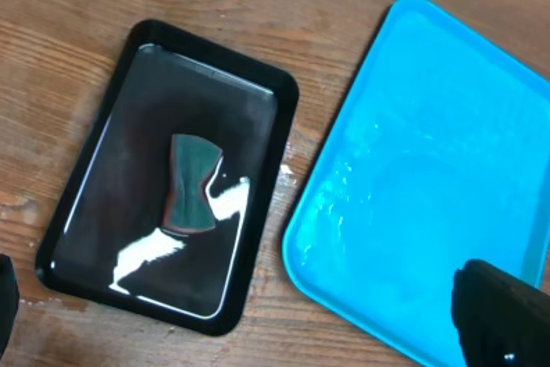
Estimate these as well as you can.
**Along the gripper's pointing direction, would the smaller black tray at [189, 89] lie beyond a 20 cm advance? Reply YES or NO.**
YES.

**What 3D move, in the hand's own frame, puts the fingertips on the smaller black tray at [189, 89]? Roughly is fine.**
Left: 2 in, then down: 4 in, then forward: 15 in.

